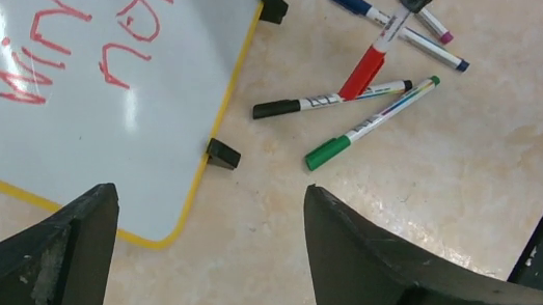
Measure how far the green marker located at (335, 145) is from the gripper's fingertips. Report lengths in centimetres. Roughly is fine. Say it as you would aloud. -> twenty-five centimetres
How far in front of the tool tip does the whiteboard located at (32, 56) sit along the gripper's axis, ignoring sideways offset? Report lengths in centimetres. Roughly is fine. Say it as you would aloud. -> thirteen centimetres
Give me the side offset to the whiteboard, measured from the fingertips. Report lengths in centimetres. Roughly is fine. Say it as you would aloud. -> eleven centimetres to the left
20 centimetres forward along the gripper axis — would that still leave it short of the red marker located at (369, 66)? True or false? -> false
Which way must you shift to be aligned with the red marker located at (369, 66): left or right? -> right
